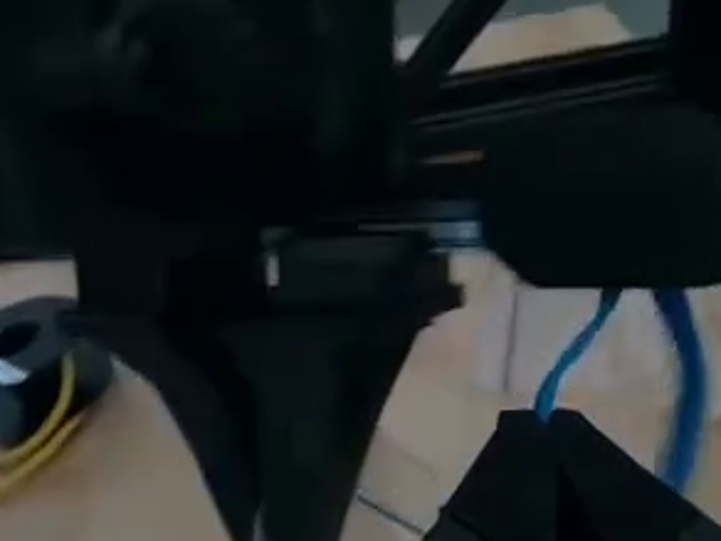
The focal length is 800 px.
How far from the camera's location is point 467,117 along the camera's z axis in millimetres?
536

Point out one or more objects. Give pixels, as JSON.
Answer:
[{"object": "thin blue band", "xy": [687, 381]}]

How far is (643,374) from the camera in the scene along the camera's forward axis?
14.34 inches

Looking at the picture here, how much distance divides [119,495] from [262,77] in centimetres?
28.9

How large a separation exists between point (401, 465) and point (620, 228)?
0.26m

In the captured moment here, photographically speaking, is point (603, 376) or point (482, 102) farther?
point (482, 102)

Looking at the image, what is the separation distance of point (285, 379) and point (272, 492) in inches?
1.02

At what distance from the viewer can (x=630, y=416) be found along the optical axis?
1.143 feet

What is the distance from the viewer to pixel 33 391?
0.40 meters

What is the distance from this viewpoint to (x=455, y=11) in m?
0.47

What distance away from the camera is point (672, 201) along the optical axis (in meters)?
0.12

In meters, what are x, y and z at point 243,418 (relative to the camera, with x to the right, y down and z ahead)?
(-0.024, 0.031, 0.171)

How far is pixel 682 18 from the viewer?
49.9cm

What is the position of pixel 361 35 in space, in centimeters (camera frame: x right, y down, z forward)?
(0.1, -4.5, 15.7)

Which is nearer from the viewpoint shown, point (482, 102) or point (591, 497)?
point (591, 497)

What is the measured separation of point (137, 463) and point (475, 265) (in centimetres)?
20.0

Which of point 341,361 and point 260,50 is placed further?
point 341,361

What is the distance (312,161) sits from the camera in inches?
5.86
